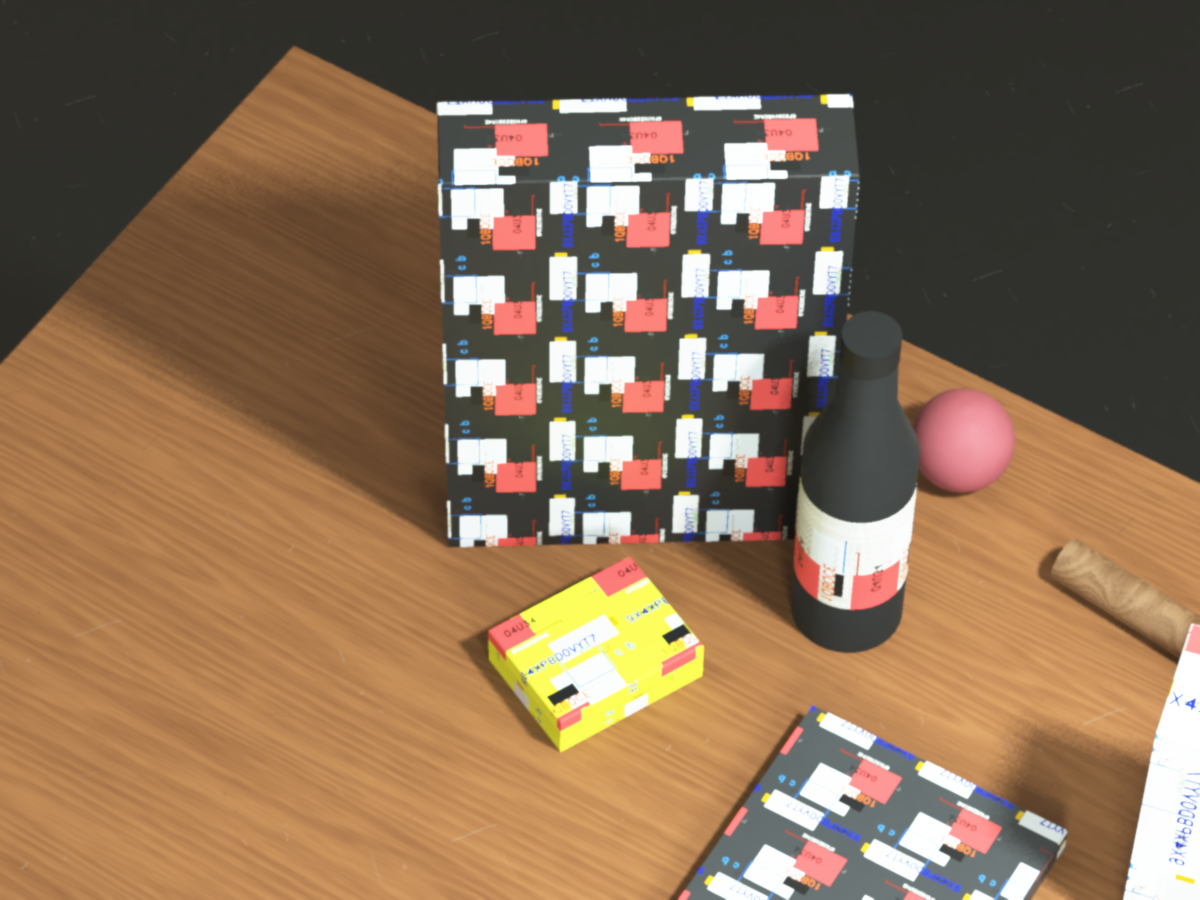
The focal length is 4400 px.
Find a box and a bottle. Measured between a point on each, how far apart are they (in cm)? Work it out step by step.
Box: at (595, 653), depth ≈ 230.2 cm
Bottle: at (856, 498), depth ≈ 223.1 cm
Offset in the image plane ≈ 15.6 cm
Depth offset = 230.2 - 223.1 = 7.1 cm
Straight-line distance = sqrt(offset in the image plane^2 + depth offset^2) = sqrt(15.6^2 + 7.1^2) = 17.1 cm
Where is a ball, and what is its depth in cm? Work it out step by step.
Position in the image: (964, 440)
Opposite edges: (956, 388), (973, 490)
Size in the image = sqrt((973 - 956)^2 + (490 - 388)^2) = 103 px
Actual size ≈ 5.6 cm
Distance from the camera = focal length * actual size / size in the image = 4400 * 5.6 / 103 = 239.2 cm
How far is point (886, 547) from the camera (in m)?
2.270
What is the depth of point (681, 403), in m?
2.286
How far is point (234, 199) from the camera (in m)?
2.529
